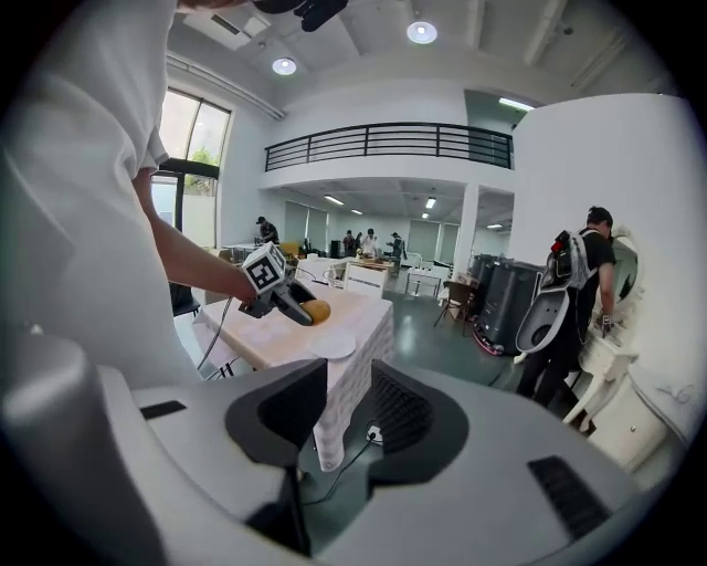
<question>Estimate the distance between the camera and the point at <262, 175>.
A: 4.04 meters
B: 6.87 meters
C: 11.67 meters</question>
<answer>A</answer>
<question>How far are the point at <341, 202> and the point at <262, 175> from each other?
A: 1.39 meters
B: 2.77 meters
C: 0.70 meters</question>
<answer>B</answer>
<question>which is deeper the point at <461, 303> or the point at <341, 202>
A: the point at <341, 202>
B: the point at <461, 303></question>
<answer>A</answer>
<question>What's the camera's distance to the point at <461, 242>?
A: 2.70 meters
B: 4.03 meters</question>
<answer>A</answer>
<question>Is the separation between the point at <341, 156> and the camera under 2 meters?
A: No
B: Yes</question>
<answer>A</answer>
